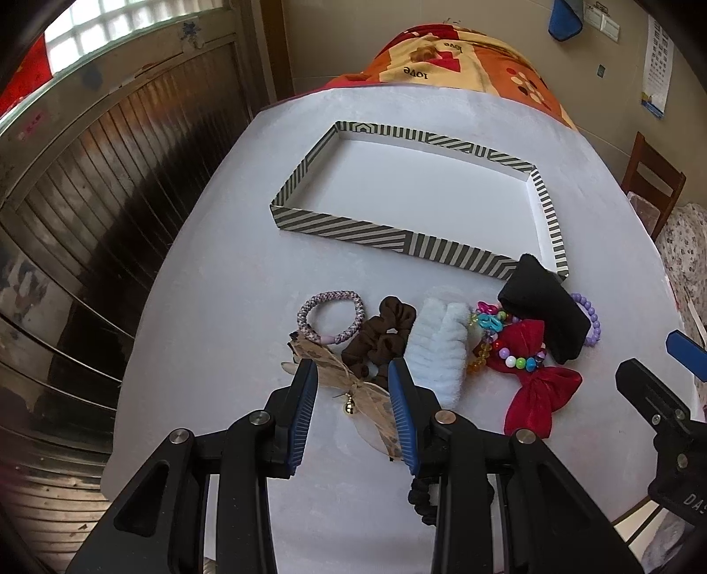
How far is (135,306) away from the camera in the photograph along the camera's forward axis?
334mm

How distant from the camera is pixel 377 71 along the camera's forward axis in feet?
1.46

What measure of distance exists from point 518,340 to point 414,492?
0.493 feet

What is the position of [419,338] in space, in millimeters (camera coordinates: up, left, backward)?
(-32, -48, -195)

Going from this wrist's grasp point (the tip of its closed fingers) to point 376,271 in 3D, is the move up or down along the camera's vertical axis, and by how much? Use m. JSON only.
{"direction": "up", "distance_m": 0.059}

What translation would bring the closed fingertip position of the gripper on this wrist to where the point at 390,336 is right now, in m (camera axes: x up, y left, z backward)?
(0.004, -0.029, -0.073)

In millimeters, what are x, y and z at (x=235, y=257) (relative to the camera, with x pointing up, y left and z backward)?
(43, 131, -279)

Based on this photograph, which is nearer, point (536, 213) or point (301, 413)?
point (301, 413)

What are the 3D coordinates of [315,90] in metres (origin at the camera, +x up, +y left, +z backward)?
(0.415, 0.077, -0.429)

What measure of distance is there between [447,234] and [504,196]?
0.14 meters

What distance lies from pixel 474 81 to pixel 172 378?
71.6 centimetres

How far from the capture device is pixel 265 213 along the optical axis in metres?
0.31

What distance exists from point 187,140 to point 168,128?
0.07m

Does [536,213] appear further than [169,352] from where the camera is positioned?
Yes

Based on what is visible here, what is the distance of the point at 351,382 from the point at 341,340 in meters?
0.04

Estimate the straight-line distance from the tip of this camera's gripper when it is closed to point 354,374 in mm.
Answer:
71

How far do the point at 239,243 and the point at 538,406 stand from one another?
0.34 m

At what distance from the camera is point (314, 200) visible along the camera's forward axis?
318mm

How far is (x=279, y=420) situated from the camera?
0.253 ft

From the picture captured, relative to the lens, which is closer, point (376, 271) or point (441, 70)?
point (376, 271)

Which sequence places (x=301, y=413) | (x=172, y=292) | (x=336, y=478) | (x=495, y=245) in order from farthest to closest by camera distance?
1. (x=495, y=245)
2. (x=172, y=292)
3. (x=336, y=478)
4. (x=301, y=413)

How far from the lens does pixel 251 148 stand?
394 millimetres

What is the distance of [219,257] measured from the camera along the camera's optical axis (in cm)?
28.1

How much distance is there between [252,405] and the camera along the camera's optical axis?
0.20 m

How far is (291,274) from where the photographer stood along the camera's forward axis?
266 millimetres

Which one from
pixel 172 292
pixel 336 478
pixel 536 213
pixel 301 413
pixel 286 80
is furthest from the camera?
pixel 286 80

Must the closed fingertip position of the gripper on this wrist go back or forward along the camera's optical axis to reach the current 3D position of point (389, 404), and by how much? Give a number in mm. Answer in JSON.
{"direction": "forward", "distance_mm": 47}
